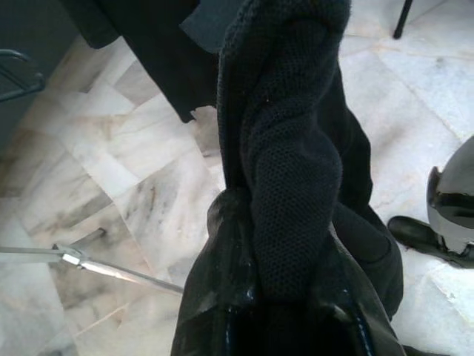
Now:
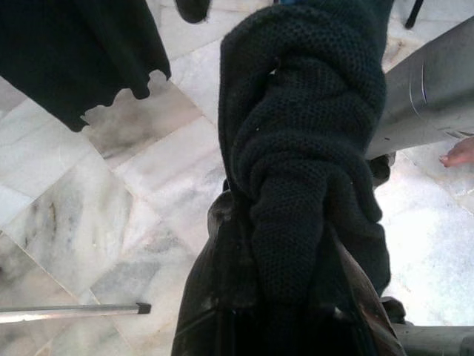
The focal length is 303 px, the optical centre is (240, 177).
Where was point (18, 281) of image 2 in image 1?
[115, 245]
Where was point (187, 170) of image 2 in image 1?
hidden
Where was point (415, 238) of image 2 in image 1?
out of view
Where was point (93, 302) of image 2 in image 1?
[167, 281]
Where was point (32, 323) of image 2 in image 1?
[118, 283]
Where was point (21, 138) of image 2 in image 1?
[142, 128]
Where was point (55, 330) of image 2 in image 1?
[132, 296]
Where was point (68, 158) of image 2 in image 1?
[174, 151]
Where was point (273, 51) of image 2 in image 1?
moved
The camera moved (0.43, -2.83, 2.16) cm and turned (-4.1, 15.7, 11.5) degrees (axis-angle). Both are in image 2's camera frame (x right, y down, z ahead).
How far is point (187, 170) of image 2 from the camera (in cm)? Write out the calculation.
In image 1: hidden, so can't triangulate
Depth ≈ 86.9 cm
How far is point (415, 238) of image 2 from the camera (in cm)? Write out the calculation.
In image 1: out of view, so can't triangulate
Depth ≈ 78.5 cm
